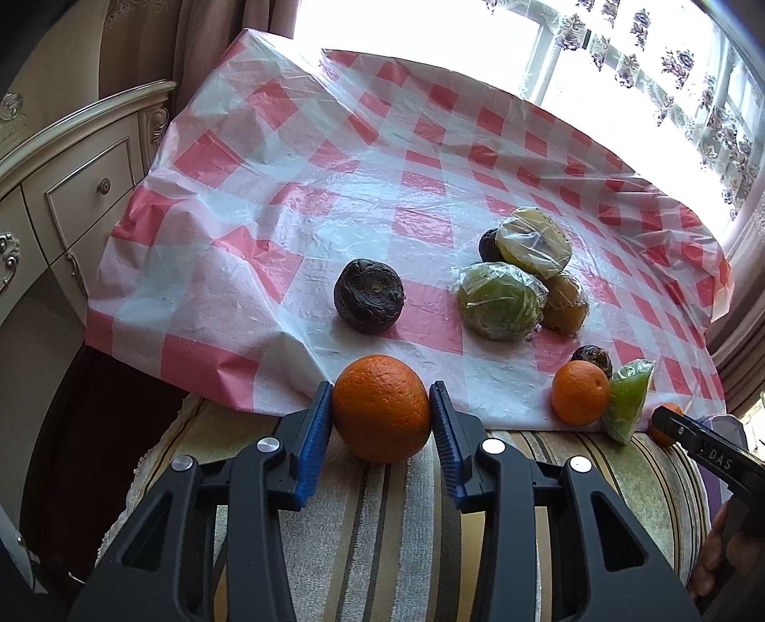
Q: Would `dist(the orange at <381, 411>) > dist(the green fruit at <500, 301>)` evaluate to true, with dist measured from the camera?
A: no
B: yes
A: A
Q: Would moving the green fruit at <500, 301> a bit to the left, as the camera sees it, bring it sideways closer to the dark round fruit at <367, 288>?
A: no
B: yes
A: B
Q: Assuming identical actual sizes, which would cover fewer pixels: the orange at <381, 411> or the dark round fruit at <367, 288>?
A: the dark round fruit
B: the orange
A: A
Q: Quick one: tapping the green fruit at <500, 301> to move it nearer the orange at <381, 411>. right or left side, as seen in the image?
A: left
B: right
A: B
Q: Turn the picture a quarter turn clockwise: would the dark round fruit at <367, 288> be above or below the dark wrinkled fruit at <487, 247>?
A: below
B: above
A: B
